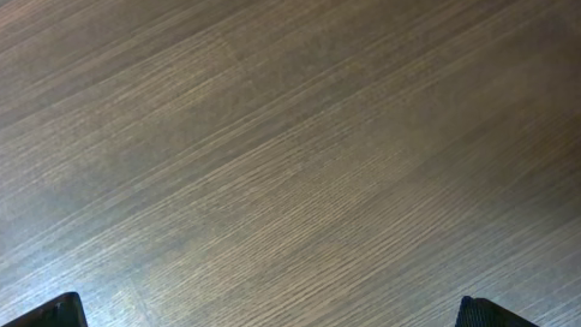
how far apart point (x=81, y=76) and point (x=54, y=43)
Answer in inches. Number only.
1.7
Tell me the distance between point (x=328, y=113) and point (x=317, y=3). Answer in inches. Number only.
4.0
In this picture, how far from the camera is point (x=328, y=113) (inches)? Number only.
12.7
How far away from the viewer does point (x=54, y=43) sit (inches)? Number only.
13.6
